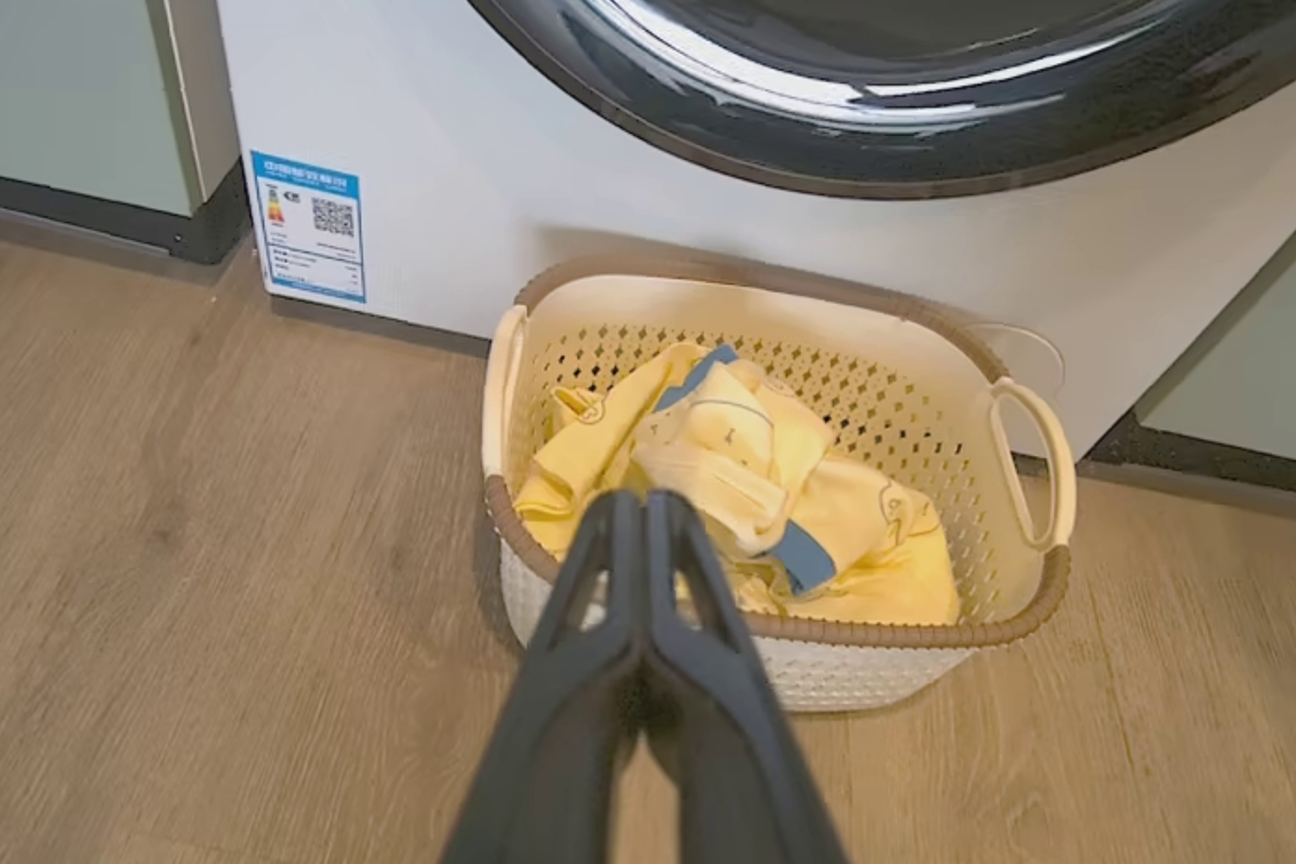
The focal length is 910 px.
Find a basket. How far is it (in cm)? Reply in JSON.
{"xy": [907, 388], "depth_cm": 55.9}
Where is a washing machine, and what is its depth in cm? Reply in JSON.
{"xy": [948, 15], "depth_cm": 41.0}
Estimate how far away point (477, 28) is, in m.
0.456
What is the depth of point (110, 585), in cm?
51.4
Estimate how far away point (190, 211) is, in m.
0.583
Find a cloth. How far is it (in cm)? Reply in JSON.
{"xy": [699, 431], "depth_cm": 43.4}
